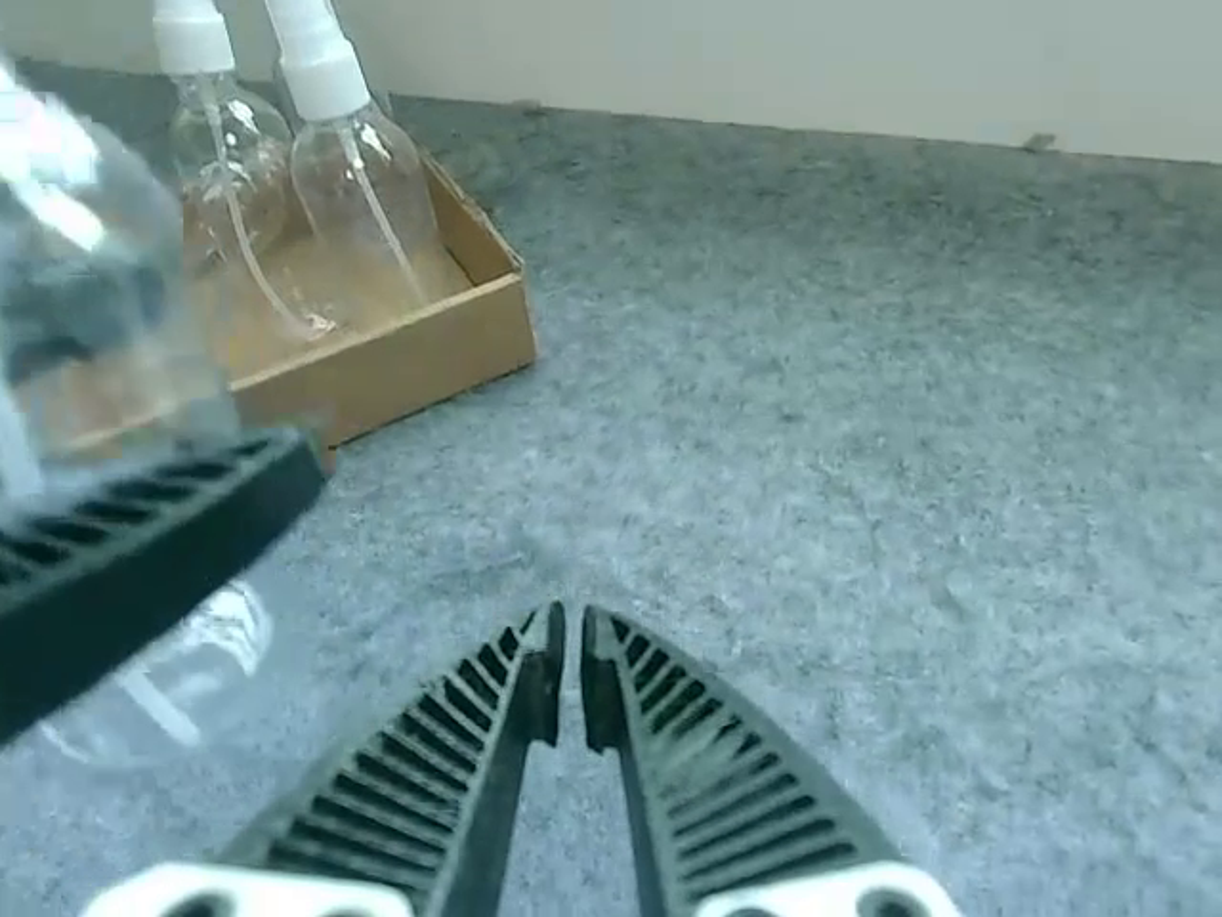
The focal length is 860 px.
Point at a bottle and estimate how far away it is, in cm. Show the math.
Pixel: (358, 170)
Endpoints: (293, 175), (401, 130)
Size in the image = sqrt((401 - 293)^2 + (175 - 130)^2) = 117 px
Actual size ≈ 3.8 cm
Depth = focal length * actual size / size in the image = 860 * 3.8 / 117 = 27.9 cm
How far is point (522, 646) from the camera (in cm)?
11.5
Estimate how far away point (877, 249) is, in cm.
36.6
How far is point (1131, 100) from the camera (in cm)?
38.5
